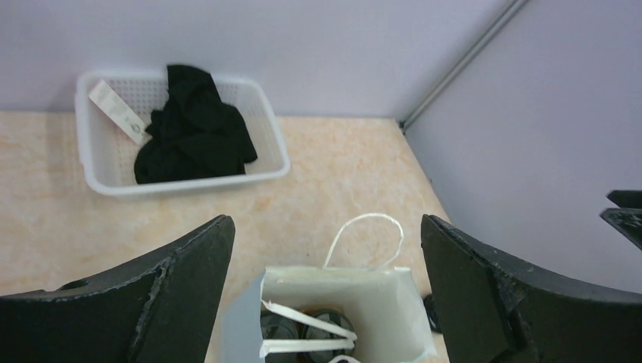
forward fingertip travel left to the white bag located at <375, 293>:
4.2 in
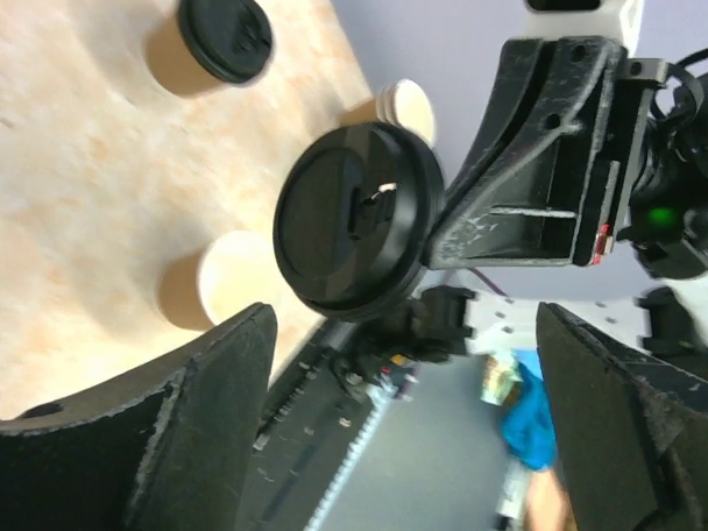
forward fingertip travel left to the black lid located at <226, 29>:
13.3 in
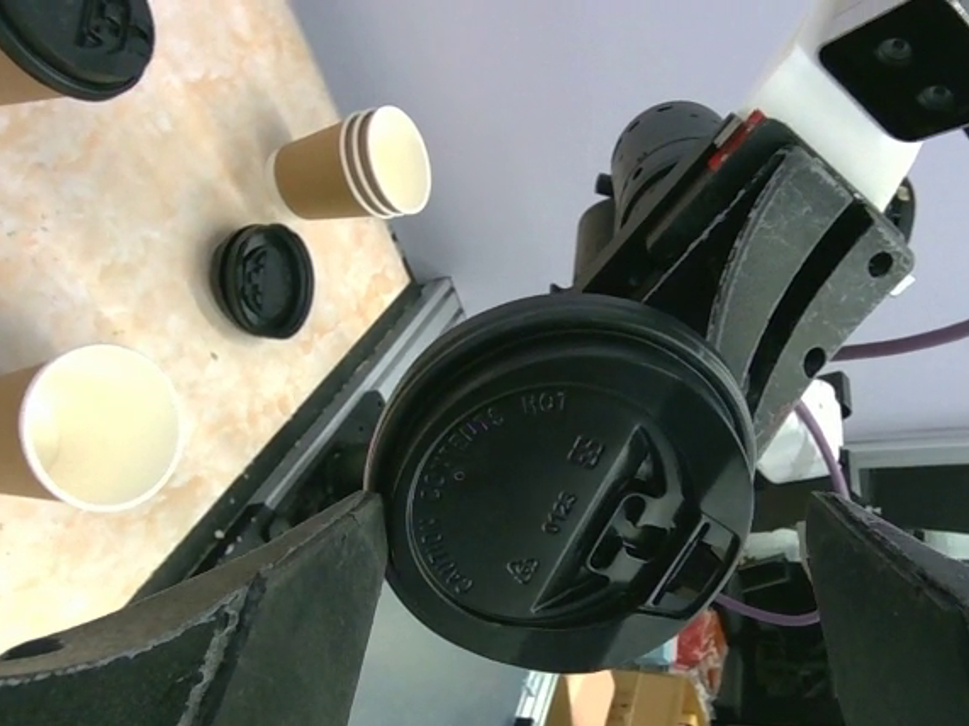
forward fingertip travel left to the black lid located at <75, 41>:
11.9 in
